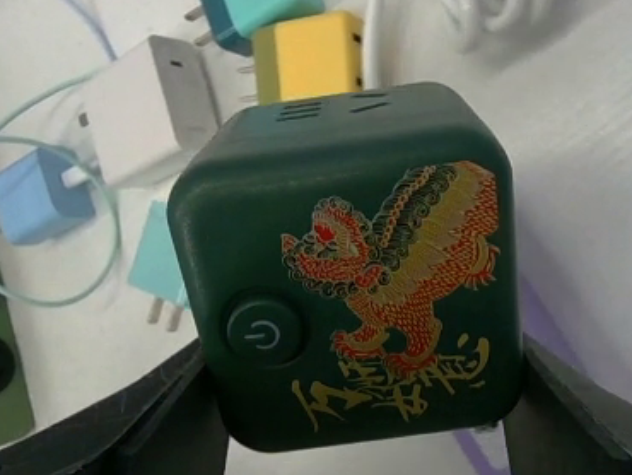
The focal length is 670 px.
### I want the one farther from the camera, the surface at (321, 211) or the surface at (542, 238).
the surface at (542, 238)

### I want the one farther from the camera, the surface at (397, 455) or the surface at (340, 306).
the surface at (397, 455)

### I want the one farther from the camera, the surface at (303, 137) or the surface at (4, 270).
the surface at (4, 270)

### Find the distance between the surface at (451, 359) and the camera.
114 mm

